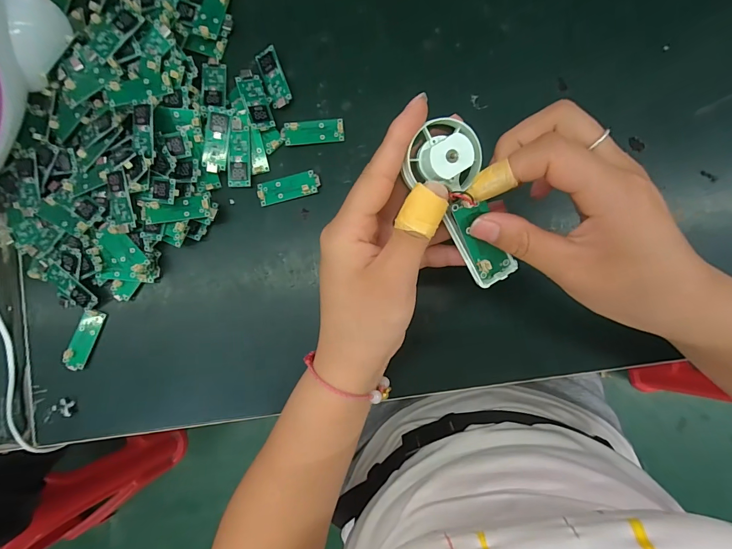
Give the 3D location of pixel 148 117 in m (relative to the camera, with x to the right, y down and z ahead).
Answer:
(-0.163, -0.118, 0.274)

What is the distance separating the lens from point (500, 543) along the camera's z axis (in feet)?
0.56

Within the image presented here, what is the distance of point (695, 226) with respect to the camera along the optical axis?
0.28 meters

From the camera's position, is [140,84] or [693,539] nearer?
[693,539]

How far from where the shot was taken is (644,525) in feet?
0.55

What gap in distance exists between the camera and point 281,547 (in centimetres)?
23.4

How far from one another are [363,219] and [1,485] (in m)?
0.76

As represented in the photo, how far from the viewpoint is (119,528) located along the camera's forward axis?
101.8cm

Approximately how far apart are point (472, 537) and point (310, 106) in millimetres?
309

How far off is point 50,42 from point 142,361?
265 millimetres

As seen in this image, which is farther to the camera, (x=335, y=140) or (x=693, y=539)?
(x=335, y=140)

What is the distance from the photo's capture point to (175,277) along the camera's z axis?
0.997 ft

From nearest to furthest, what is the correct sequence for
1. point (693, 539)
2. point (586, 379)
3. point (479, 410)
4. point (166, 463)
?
point (693, 539) < point (479, 410) < point (586, 379) < point (166, 463)

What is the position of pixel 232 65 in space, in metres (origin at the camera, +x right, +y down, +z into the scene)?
(-0.112, -0.175, 0.305)

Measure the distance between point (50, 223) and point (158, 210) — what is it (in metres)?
0.10

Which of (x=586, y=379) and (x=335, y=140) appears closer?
(x=335, y=140)

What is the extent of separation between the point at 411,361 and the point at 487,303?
2.92 inches

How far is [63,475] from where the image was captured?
725 millimetres

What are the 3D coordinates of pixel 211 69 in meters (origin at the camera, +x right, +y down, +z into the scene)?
(-0.128, -0.170, 0.302)

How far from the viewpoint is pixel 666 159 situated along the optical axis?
0.905 ft

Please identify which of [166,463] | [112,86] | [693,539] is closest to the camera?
[693,539]

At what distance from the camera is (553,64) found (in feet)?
0.94

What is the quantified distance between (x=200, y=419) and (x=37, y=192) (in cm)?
22.6
